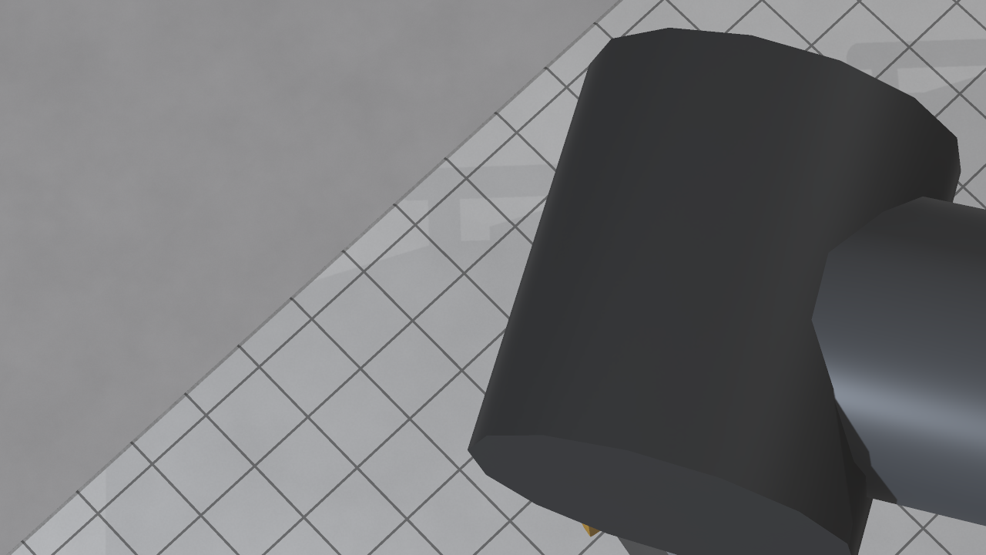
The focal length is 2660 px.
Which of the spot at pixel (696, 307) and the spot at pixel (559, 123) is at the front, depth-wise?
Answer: spot at pixel (696, 307)
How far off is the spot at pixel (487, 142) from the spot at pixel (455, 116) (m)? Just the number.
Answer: 0.666
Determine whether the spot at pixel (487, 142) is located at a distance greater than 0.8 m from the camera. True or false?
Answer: true
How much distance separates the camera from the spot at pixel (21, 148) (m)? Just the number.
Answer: 1.827
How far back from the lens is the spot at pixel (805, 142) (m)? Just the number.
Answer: 0.549
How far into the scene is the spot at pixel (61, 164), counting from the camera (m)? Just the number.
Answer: 1.824
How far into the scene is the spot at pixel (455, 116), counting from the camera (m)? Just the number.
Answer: 1.833
